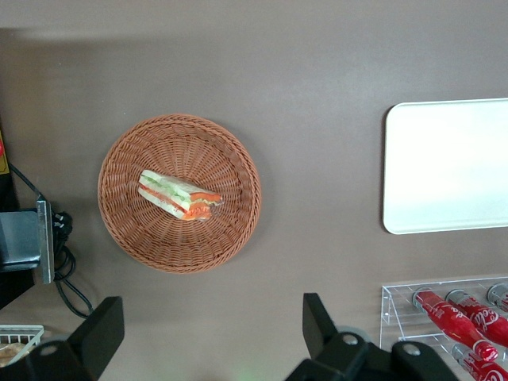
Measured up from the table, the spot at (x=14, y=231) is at 6.5 centimeters.
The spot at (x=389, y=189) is 0.0 centimeters above the table.
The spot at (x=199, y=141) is 1.6 centimeters above the table.
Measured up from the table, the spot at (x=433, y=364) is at 52.9 centimeters.
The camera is 60.9 centimeters above the table.
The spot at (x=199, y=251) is 2.6 centimeters above the table.
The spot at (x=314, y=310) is 48.9 centimeters above the table.
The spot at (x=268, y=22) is 0.0 centimeters above the table.
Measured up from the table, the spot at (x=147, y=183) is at 3.1 centimeters.
